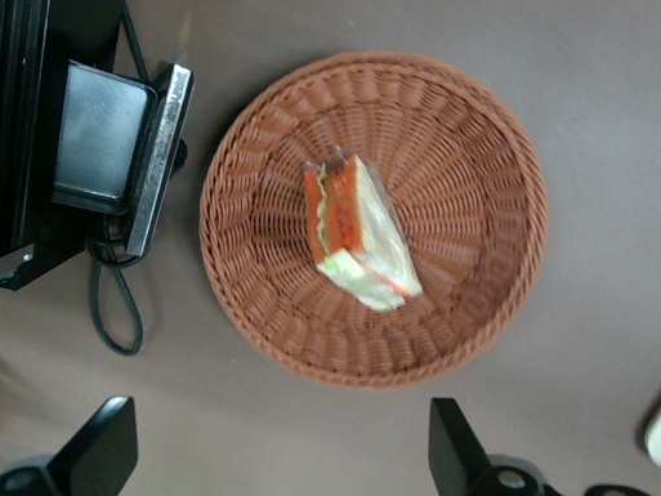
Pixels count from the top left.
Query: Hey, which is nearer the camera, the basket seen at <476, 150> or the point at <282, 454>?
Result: basket seen at <476, 150>
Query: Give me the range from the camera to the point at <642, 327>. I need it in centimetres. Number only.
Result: 50.8
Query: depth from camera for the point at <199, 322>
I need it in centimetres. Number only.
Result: 50.2
